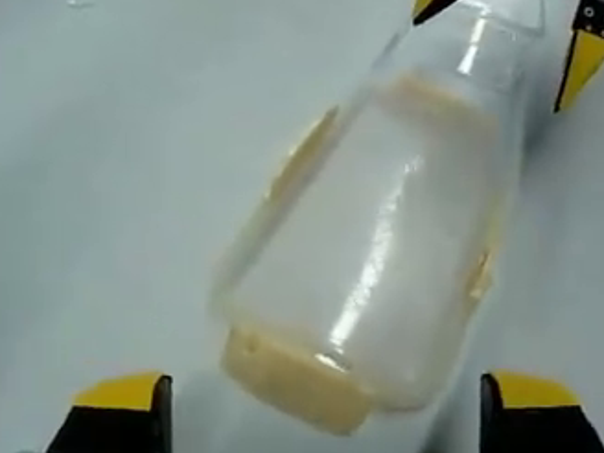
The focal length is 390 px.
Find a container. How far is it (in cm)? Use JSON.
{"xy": [352, 278], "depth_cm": 17.6}
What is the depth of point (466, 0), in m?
0.383
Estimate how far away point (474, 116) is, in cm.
25.4
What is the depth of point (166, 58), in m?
0.268
